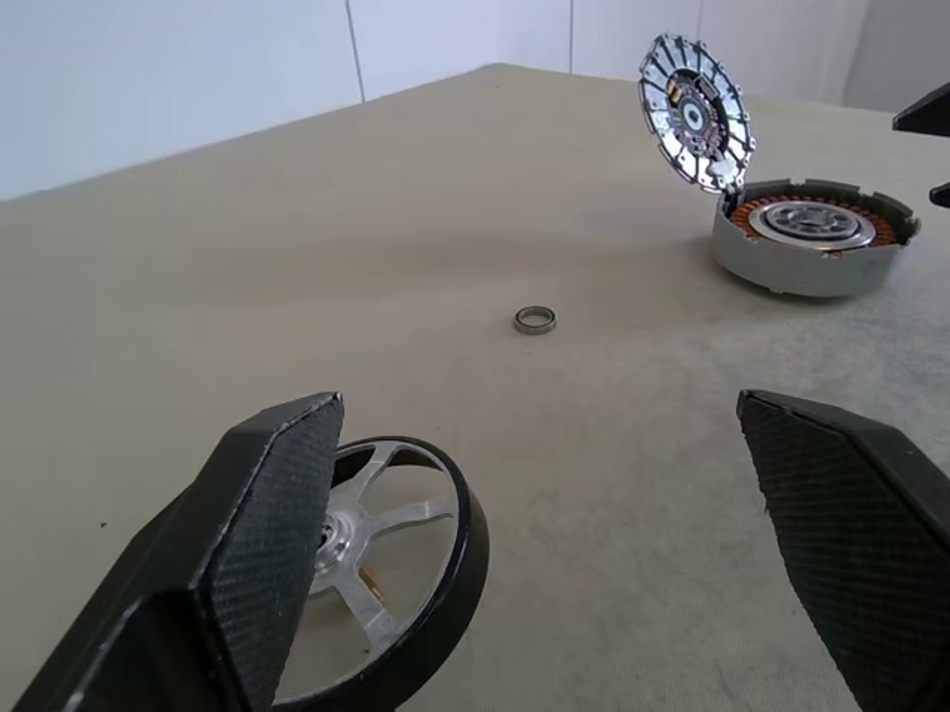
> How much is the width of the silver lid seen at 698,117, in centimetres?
That'd be about 4.9 centimetres.
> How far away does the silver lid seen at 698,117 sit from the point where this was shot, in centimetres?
The camera is 30.1 centimetres from the silver lid seen at 698,117.
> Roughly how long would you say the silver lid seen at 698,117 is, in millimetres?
Somewhere around 82 millimetres.
